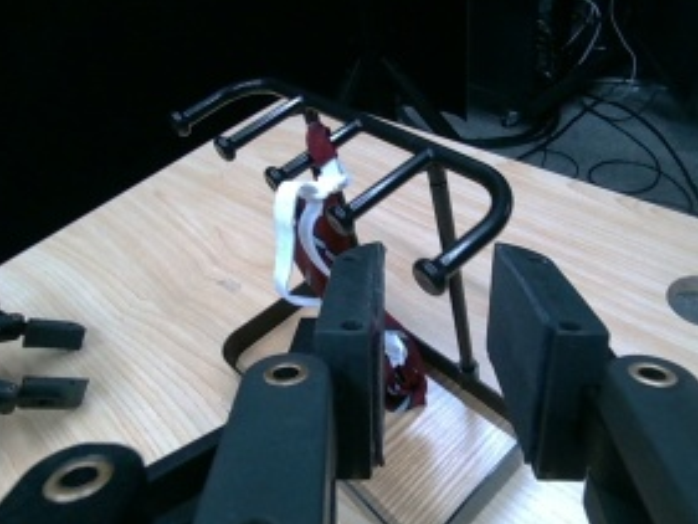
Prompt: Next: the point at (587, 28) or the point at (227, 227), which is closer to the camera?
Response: The point at (227, 227).

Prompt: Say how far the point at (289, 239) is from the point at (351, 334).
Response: About 14.3 cm.

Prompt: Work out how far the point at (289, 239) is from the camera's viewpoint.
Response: About 21.7 cm.

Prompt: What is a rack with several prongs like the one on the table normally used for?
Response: It is used for hanging items.

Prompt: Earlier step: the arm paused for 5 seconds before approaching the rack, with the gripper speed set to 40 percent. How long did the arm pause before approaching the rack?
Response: 5 seconds

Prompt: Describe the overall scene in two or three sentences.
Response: A black metal rack with several prongs stands on a light wood-grain table, with a dark red and white item hanging from it. Black gripper jaws are in the foreground, and another dark gripper shows at the left edge. Behind the table, the background is dark, with cables lying on the floor.

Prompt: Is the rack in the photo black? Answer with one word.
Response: Yes

